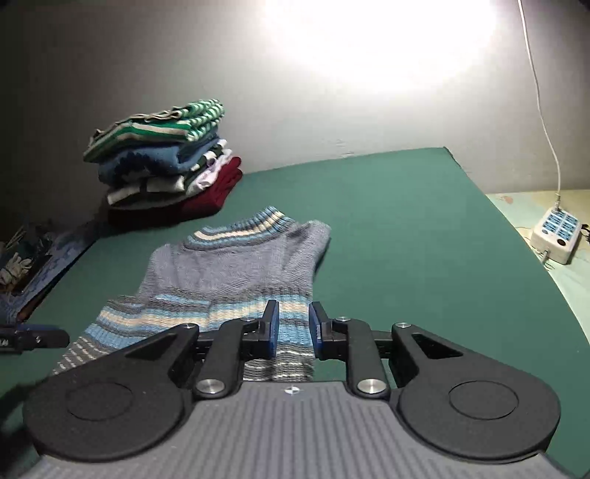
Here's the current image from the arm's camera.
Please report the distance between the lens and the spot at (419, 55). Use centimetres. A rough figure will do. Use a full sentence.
The distance from the camera to the spot at (419, 55) is 44 cm.

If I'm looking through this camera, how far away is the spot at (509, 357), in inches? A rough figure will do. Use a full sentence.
The spot at (509, 357) sits 6 in from the camera.

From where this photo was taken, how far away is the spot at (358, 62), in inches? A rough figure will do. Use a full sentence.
In camera coordinates, the spot at (358, 62) has a depth of 19 in.

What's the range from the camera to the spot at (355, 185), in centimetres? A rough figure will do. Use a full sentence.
In camera coordinates, the spot at (355, 185) has a depth of 46 cm.

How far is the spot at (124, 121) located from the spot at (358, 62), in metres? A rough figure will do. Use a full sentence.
Taking depth into account, the spot at (124, 121) and the spot at (358, 62) are 0.47 m apart.

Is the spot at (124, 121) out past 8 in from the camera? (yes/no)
yes

